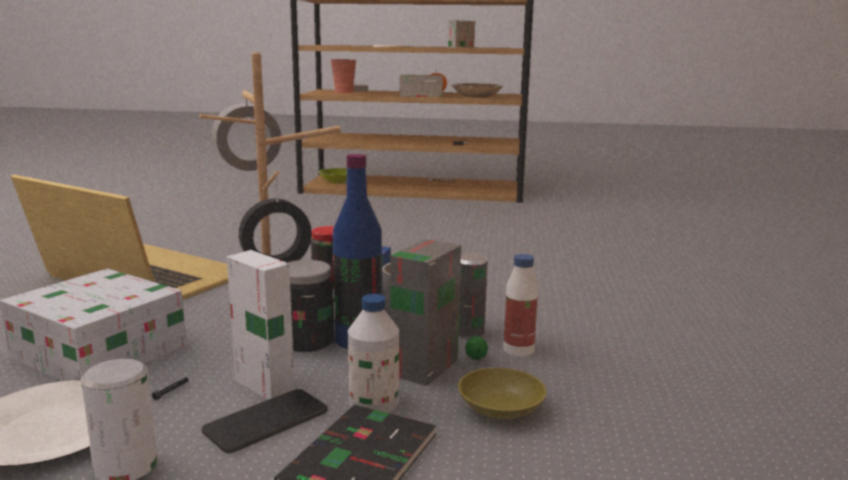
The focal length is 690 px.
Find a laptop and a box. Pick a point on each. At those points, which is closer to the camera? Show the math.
Laptop: pixel (105, 239), depth ≈ 122.0 cm
Box: pixel (426, 308), depth ≈ 93.9 cm
Comparison: 93.9 < 122.0
Answer: box
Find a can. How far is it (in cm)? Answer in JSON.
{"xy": [119, 419], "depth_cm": 72.6}
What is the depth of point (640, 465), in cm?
79.7
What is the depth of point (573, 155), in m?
2.953
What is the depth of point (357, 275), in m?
1.047
